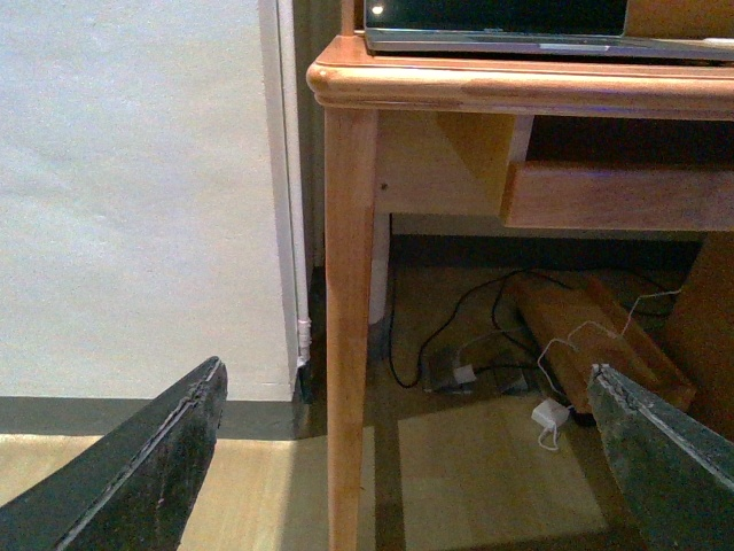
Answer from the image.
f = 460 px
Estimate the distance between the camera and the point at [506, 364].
approx. 108.9 cm
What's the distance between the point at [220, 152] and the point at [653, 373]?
approx. 92.1 cm
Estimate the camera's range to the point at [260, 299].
approx. 78.1 cm
